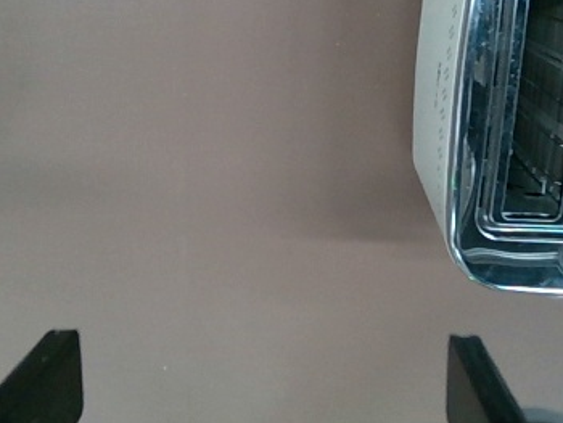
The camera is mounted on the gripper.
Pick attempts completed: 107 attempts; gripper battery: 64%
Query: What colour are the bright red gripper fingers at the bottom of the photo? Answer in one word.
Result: Black
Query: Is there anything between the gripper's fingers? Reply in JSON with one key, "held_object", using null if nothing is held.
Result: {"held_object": null}
Query: sideways + vertical offset from gripper axis to the toaster at x=547, y=103
Result: right by 17.0 centimeters, then up by 4.3 centimeters
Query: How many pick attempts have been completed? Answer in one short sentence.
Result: 107 pick attempts have been completed.
Query: Would the gripper still be short of the toaster at x=547, y=103 after advancing 20 centimeters in the direction it points? (yes/no)
Result: yes
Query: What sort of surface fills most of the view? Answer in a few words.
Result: A plain brownish surface
